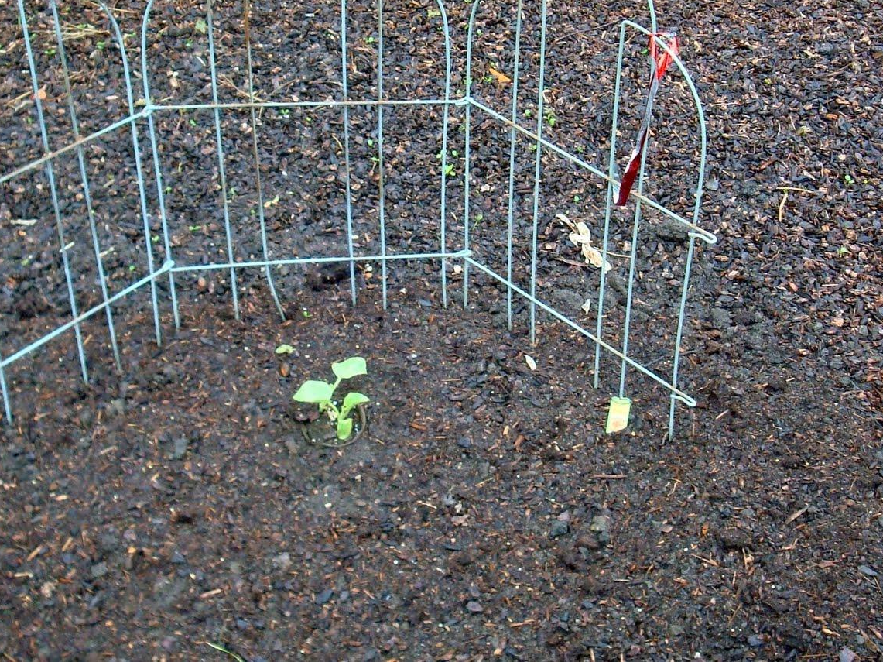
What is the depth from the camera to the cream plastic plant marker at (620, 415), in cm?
327.3
